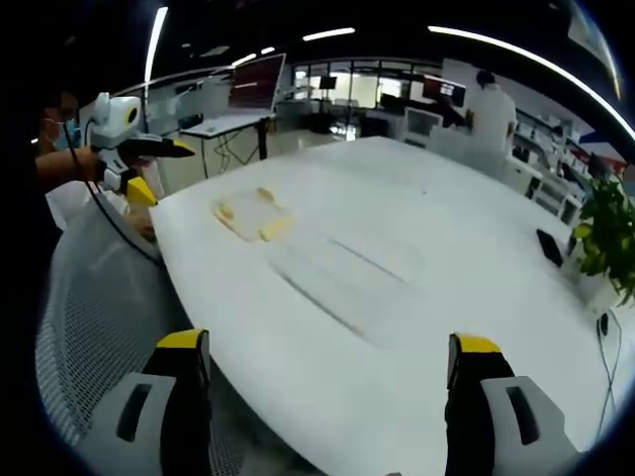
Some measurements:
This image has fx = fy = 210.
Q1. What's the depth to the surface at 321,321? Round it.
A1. Close to 24 centimeters.

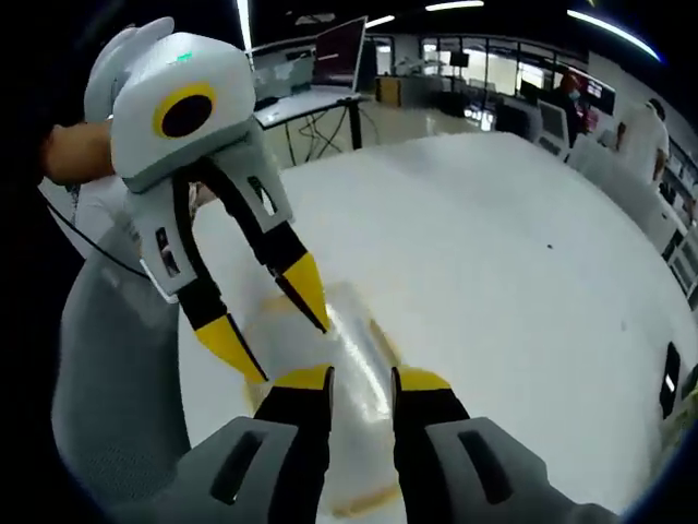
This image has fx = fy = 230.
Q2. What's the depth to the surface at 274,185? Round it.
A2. Close to 12 centimeters.

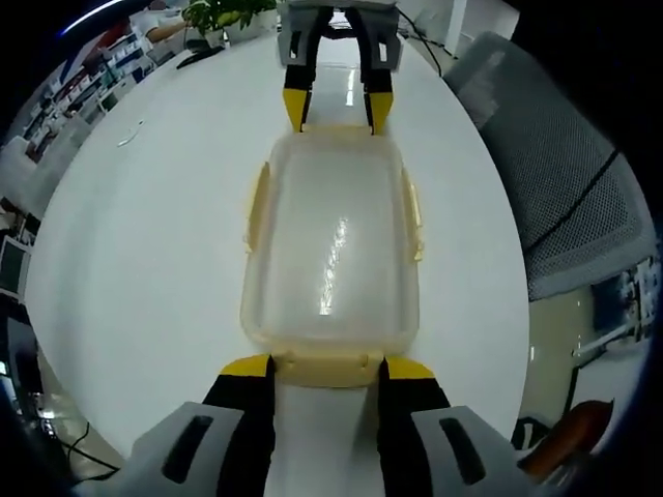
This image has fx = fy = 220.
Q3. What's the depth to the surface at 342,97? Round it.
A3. Close to 22 centimeters.

